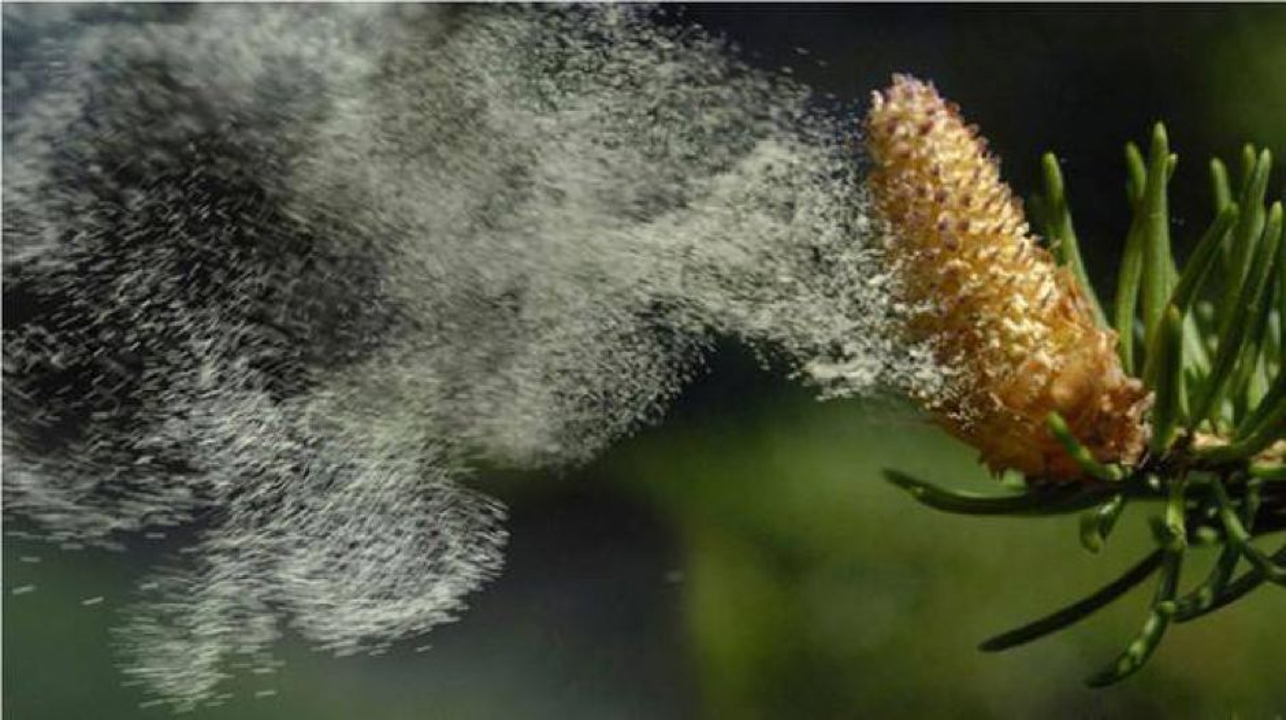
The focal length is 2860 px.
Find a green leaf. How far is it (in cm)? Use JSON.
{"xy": [1156, 233], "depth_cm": 16.9}
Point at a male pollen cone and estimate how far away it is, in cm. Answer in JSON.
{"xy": [992, 297], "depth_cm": 16.4}
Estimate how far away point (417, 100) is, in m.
0.189
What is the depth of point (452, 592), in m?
0.193
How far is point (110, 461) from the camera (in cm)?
18.8
